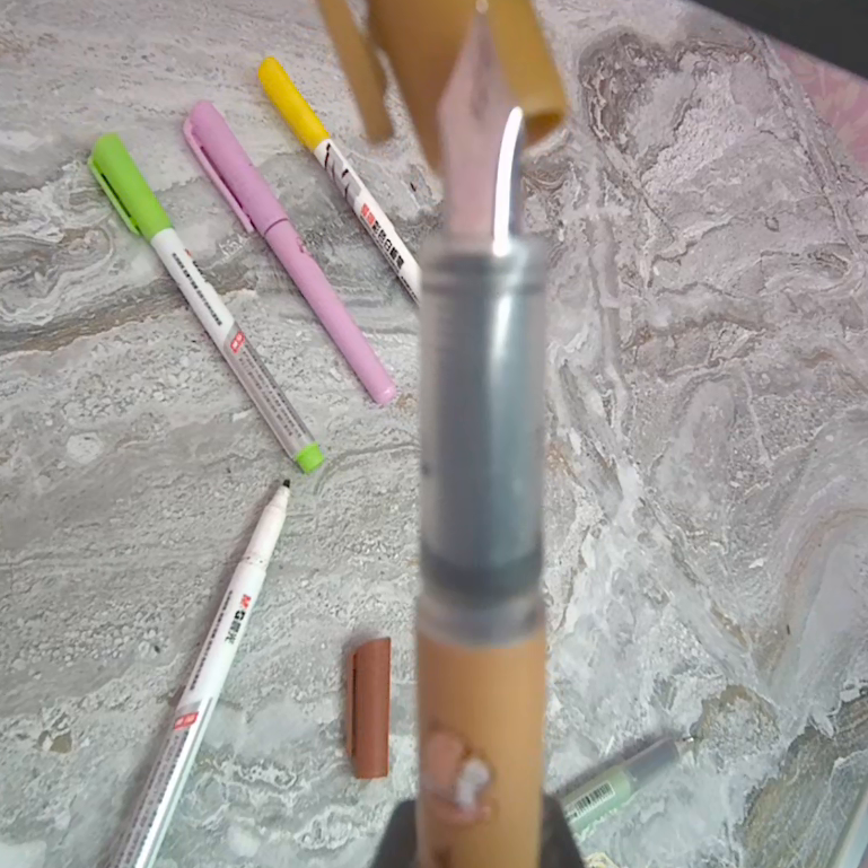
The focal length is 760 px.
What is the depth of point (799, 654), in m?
0.371
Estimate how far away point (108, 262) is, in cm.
28.0
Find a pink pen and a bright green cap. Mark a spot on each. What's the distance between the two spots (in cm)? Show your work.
Pink pen: pixel (216, 148), depth ≈ 30.8 cm
Bright green cap: pixel (125, 185), depth ≈ 28.4 cm
Gap across the image ≈ 3.2 cm
Depth gap = 30.8 - 28.4 = 2.4 cm
Total distance = √(gap across the image² + depth gap²) = √(3.2² + 2.4²) = 4.0 cm
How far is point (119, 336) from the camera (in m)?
0.272
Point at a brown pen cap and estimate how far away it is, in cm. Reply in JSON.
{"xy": [367, 717], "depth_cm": 25.6}
